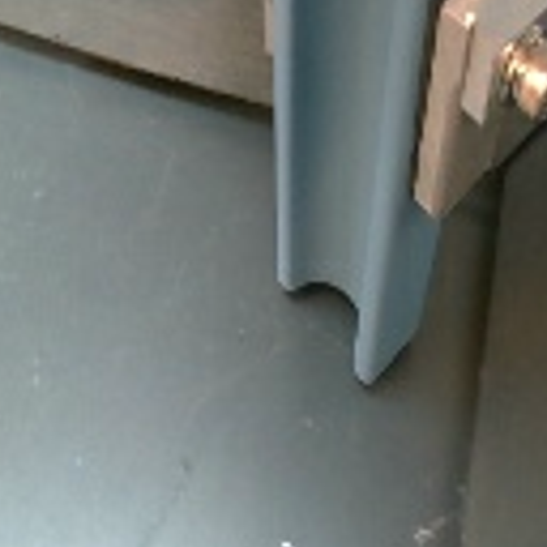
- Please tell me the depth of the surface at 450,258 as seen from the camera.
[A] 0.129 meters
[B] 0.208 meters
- B
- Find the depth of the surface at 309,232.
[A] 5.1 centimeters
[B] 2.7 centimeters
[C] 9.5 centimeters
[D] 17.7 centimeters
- D
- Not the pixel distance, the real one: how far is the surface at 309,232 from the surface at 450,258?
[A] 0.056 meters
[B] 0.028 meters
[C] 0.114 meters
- A
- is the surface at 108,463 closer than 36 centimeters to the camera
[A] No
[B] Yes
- B
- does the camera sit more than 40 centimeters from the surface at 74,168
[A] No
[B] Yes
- A
